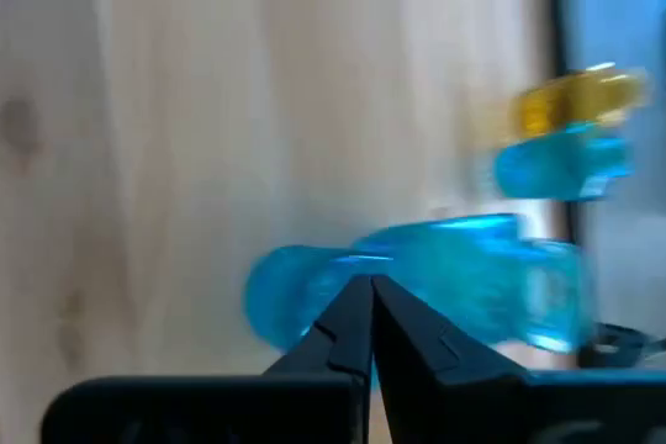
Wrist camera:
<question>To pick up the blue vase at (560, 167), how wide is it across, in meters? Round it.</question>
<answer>0.06</answer>
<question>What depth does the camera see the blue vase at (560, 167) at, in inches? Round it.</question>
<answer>13</answer>
